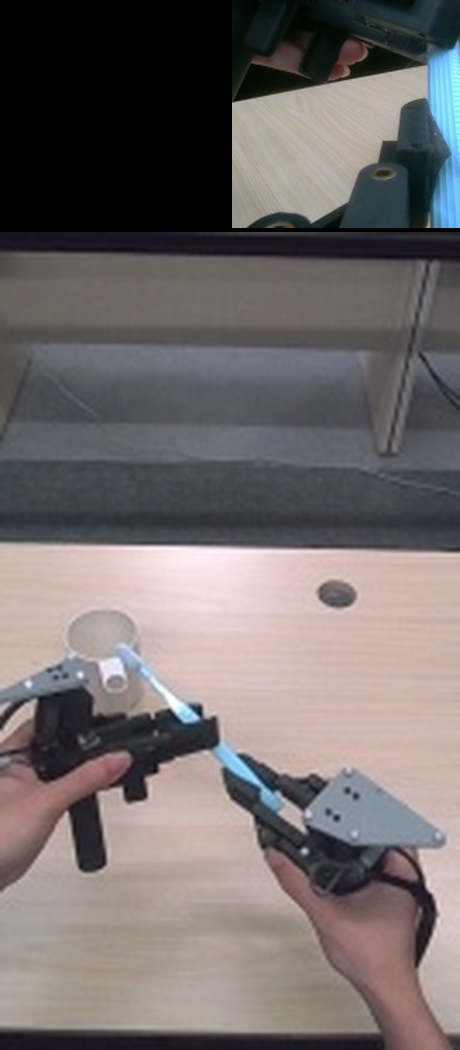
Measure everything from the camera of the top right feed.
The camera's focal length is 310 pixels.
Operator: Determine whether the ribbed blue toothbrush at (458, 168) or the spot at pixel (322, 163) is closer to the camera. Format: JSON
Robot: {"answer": "ribbed blue toothbrush at (458, 168)"}
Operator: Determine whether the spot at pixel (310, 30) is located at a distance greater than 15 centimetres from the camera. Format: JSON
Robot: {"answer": true}
